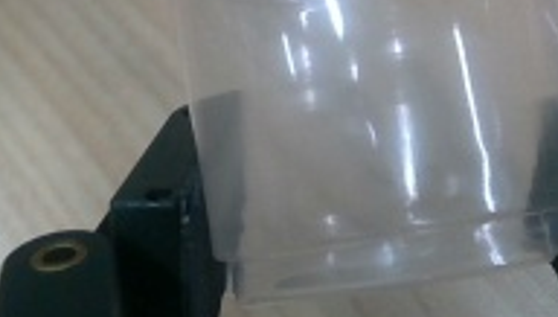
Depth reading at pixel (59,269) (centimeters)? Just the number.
6.7

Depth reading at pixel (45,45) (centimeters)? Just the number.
17.2

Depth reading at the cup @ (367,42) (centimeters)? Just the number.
7.1

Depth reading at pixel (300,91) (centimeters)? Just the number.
7.2

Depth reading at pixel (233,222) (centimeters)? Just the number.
7.6

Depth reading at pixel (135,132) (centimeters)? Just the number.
16.7

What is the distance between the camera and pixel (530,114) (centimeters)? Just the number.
7.3

